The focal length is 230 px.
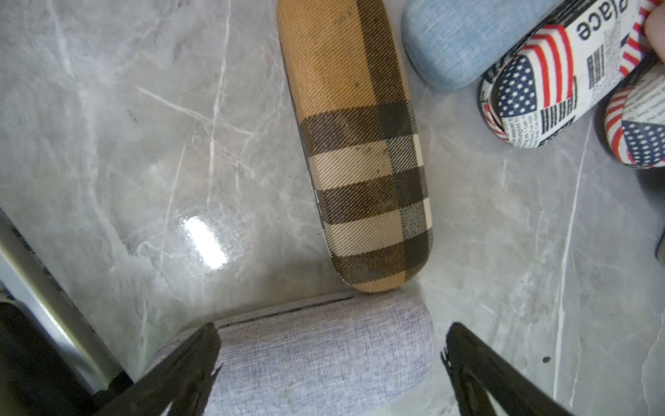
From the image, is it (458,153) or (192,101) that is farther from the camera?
(458,153)

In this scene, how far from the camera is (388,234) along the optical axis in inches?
4.65

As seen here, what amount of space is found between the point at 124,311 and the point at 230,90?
13.2 centimetres

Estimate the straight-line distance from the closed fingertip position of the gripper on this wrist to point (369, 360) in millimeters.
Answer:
43

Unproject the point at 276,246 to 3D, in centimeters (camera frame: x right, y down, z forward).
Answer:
(-3.3, 2.3, 14.2)

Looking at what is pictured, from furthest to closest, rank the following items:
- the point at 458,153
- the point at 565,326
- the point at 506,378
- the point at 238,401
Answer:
the point at 565,326 → the point at 458,153 → the point at 238,401 → the point at 506,378

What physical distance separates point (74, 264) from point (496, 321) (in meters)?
0.27

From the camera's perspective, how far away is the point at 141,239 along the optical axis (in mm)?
132

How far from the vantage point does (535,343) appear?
17.7 cm

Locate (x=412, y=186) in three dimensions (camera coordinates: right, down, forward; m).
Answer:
(0.042, -0.009, 0.121)

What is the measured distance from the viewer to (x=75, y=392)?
126 millimetres

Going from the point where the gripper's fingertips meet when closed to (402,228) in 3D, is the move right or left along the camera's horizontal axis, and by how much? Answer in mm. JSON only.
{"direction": "right", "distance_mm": 37}

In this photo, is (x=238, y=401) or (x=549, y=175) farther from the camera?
(x=549, y=175)

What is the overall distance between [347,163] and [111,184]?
0.430 ft

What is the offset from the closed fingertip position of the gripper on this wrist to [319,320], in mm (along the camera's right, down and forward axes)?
(-6, 7, 28)

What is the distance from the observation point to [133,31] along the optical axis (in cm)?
12.7

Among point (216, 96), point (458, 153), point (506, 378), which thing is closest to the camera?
point (506, 378)

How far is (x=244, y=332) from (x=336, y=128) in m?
0.11

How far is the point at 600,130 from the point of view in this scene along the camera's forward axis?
178 mm

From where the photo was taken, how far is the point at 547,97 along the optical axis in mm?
135

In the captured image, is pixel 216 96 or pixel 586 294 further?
pixel 586 294

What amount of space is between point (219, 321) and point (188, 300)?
0.84 inches

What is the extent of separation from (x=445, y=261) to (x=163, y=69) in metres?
0.21

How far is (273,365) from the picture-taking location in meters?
0.11

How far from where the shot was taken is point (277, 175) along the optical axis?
5.52 inches

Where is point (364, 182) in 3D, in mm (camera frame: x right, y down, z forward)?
(16, -10, 112)

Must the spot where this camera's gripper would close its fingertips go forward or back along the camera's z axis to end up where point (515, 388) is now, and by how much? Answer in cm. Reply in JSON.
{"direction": "back", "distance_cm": 3.2}
